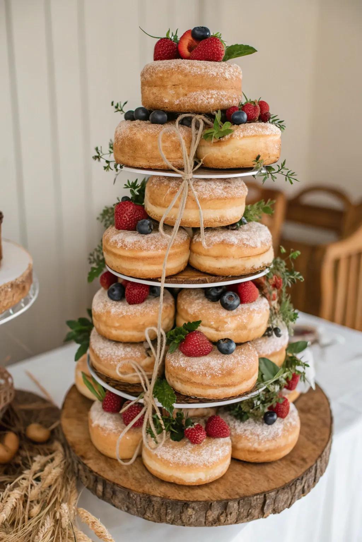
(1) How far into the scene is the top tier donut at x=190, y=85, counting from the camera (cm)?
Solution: Approx. 64.5 centimeters
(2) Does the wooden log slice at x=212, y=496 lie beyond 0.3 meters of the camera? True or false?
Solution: True
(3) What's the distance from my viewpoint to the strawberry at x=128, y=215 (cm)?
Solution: Approx. 69.8 centimeters
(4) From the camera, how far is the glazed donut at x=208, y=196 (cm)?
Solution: Approx. 66.6 centimeters
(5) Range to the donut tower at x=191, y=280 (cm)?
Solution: Approx. 66.8 centimeters
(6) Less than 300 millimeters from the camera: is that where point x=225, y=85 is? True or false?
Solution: False
